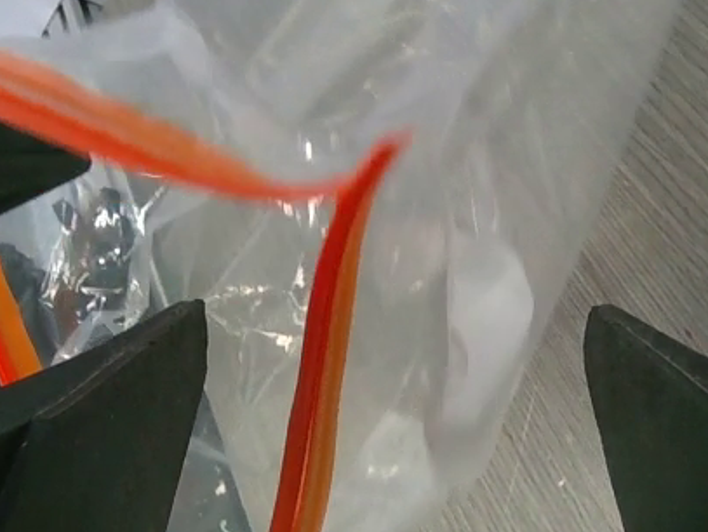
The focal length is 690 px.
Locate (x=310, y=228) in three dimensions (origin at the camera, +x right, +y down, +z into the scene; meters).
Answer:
(-0.021, -0.019, 0.345)

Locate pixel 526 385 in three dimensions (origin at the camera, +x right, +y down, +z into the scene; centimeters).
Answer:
(6.6, 4.6, 26.0)

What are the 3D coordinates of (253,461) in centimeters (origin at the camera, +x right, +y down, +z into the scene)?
(-5.2, 10.3, 36.8)

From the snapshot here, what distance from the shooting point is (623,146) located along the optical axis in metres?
0.24

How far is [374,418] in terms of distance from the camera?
30.8cm

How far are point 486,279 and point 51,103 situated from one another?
185 mm

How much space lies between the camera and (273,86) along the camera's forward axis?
0.38m

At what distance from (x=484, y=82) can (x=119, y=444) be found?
218mm

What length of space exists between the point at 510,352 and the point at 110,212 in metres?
0.31

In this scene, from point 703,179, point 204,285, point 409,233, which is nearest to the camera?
point 703,179

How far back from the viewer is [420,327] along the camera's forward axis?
294 millimetres

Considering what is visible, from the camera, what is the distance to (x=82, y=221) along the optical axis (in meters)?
0.49

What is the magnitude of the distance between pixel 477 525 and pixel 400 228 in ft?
0.41

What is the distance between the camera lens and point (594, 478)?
239mm

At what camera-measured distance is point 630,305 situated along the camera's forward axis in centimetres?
23.5

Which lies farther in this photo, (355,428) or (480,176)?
(355,428)

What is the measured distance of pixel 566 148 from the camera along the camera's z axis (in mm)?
255

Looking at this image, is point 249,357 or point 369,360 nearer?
point 369,360

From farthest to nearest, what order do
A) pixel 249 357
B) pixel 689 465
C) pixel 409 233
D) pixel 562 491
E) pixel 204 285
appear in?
pixel 204 285, pixel 249 357, pixel 409 233, pixel 562 491, pixel 689 465

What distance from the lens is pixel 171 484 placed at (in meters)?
0.13

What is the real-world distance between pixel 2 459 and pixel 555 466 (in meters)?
0.21

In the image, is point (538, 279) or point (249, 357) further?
point (249, 357)
